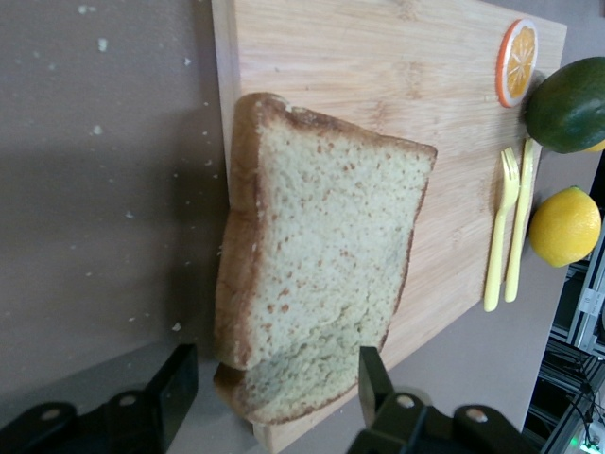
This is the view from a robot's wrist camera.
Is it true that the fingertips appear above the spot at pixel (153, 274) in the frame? no
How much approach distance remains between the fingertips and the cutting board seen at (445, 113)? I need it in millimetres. about 76 mm
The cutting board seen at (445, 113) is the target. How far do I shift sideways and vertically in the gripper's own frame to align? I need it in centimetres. right 9.9 cm, up 12.3 cm
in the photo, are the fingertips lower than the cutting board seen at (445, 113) yes
